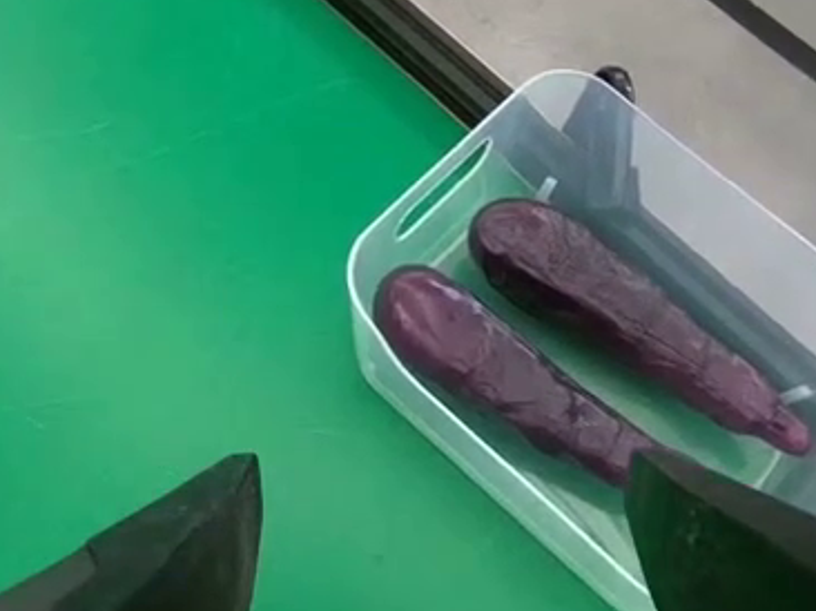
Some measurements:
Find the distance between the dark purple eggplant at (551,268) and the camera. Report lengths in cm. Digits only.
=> 29.9
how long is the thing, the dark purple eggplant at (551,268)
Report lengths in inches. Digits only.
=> 6.0
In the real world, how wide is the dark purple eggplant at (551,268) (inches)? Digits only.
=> 1.3
